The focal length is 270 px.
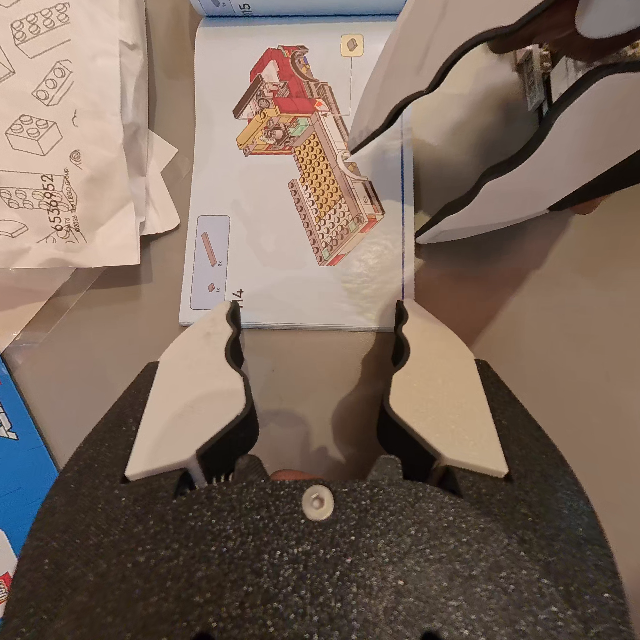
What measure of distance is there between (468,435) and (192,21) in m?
0.270

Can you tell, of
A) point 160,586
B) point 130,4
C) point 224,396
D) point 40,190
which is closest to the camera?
point 160,586

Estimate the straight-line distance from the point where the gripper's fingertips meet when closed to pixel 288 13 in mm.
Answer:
173

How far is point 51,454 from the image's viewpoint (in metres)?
0.141

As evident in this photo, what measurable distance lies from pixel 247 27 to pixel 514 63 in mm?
163

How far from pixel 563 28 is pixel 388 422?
0.169 metres

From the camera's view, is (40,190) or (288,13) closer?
(40,190)

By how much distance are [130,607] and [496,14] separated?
16.2 cm

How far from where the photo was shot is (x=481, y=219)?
4.66 inches

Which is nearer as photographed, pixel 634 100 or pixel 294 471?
pixel 634 100

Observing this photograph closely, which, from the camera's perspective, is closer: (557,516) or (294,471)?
(557,516)

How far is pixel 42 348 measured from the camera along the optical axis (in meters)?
0.148

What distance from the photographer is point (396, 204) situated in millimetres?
152

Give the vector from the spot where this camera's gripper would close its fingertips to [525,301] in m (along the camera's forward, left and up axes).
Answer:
(0.001, -0.112, 0.000)

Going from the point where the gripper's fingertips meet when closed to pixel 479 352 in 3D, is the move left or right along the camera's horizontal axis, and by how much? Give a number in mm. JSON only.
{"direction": "right", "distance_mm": 86}

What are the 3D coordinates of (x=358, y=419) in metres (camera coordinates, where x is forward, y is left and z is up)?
(0.140, -0.020, -0.052)

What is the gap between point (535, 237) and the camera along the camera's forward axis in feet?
0.490

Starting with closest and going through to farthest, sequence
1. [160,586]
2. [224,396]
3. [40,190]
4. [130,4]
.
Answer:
1. [160,586]
2. [224,396]
3. [40,190]
4. [130,4]

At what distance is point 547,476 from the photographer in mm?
57

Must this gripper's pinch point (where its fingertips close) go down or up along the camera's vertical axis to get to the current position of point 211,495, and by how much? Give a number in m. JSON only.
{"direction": "down", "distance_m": 0.043}

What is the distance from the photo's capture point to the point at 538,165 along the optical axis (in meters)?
0.098

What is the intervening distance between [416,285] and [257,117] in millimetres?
136

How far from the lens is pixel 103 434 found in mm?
65

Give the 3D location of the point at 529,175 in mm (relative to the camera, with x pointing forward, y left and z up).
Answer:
(101, -79, 55)

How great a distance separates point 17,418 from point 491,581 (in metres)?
0.202

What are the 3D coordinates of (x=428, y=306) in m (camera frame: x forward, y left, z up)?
(0.147, -0.059, 0.008)

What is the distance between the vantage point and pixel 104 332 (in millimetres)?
149
